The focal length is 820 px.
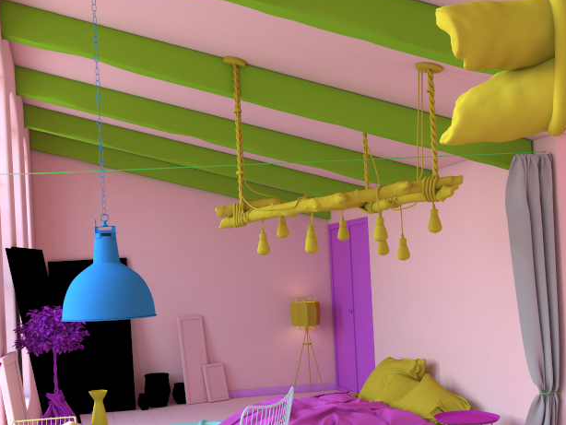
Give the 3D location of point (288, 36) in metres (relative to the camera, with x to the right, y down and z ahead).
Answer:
(0.03, -1.26, 5.98)

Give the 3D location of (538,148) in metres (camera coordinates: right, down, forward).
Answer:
(2.20, -0.54, 7.35)

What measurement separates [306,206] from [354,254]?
5785 mm

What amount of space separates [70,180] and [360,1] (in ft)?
25.9

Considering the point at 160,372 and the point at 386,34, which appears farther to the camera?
the point at 160,372

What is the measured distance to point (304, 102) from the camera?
22.6ft

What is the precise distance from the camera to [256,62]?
264 inches

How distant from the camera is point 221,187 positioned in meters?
12.3

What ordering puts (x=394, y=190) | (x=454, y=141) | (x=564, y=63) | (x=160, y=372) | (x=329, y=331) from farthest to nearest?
(x=329, y=331), (x=160, y=372), (x=394, y=190), (x=454, y=141), (x=564, y=63)

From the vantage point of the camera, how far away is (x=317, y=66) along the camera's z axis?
653 centimetres

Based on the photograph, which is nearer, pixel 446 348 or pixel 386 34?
pixel 386 34

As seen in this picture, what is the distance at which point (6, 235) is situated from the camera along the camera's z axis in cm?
644

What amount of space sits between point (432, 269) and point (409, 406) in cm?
161

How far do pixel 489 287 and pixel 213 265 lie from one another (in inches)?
204

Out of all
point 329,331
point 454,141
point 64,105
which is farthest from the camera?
point 329,331

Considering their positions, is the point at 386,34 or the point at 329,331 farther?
the point at 329,331

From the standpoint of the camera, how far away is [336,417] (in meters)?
8.10

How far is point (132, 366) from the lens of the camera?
11.6 meters

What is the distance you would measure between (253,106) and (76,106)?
6.13 feet

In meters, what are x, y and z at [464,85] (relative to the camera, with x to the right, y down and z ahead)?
(1.34, -0.94, 6.33)

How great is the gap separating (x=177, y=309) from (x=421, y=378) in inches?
167

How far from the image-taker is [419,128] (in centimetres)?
715

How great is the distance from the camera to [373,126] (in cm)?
704
